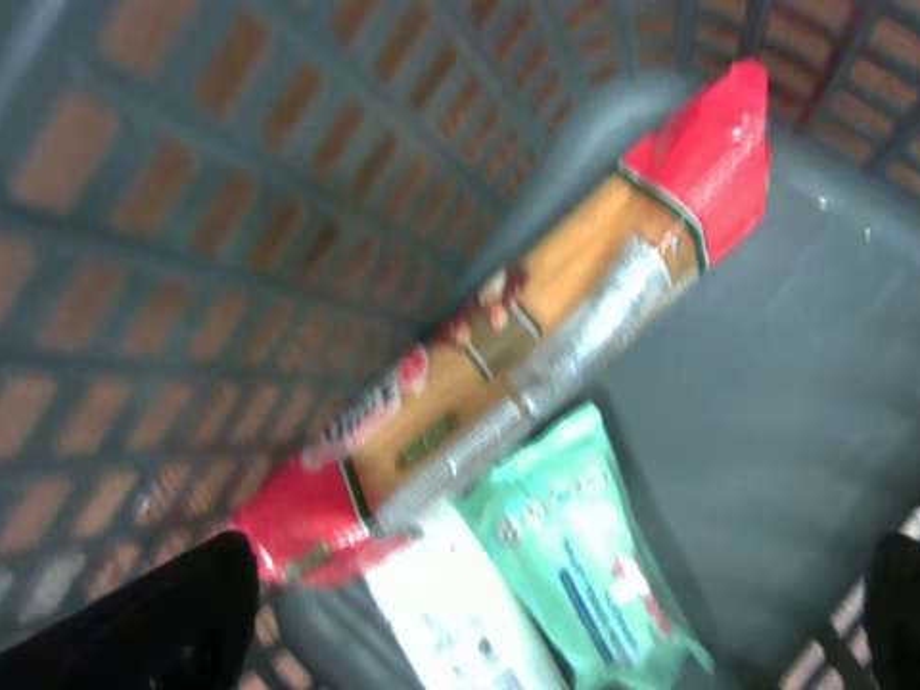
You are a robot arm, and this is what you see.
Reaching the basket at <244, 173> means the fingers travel 3in left, 2in up and 4in forward.
